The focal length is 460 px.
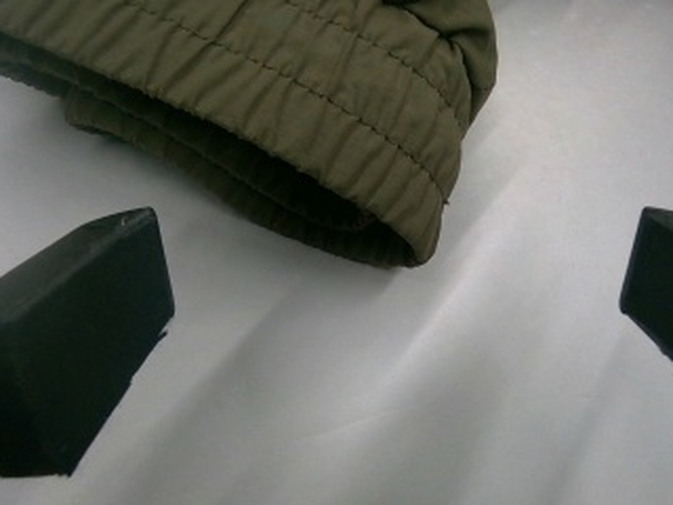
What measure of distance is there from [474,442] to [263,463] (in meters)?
0.051

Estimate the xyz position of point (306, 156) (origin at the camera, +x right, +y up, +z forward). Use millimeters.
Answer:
(-6, 20, 97)

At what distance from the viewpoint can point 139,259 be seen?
0.076 meters

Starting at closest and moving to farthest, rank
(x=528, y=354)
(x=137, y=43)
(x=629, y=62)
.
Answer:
(x=137, y=43) → (x=528, y=354) → (x=629, y=62)

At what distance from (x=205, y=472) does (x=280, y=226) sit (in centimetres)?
6.6

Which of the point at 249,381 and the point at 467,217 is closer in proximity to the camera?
the point at 249,381

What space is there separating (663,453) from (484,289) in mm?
63

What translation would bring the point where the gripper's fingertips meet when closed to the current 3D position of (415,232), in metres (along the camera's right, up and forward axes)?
(0.005, 0.000, 0.003)

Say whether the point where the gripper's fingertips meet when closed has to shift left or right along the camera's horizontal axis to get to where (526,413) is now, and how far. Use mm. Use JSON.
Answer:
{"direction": "right", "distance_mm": 36}

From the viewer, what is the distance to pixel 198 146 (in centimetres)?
13.4

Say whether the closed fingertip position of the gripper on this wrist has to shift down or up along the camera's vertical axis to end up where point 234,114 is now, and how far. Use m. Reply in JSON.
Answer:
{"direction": "up", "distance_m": 0.024}

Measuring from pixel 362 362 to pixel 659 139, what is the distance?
151 millimetres

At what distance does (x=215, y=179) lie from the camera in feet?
0.462

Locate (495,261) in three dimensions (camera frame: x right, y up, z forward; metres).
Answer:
(0.049, -0.003, 0.137)

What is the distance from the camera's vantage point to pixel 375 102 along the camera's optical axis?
99mm

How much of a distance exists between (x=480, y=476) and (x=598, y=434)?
3.6cm

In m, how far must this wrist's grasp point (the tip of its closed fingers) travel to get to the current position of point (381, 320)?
0.029

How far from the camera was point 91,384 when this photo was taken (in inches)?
2.57

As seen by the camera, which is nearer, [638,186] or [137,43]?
[137,43]

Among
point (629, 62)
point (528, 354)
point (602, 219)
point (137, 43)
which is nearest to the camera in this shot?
point (137, 43)

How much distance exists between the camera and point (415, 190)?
106 mm

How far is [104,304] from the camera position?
0.068 meters

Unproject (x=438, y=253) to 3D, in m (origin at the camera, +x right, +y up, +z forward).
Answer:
(0.031, 0.000, 0.136)

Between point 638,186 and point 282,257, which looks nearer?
point 282,257

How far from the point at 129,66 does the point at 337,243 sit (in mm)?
67

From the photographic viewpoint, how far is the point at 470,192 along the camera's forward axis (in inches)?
5.83

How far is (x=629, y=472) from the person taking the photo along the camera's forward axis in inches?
4.36
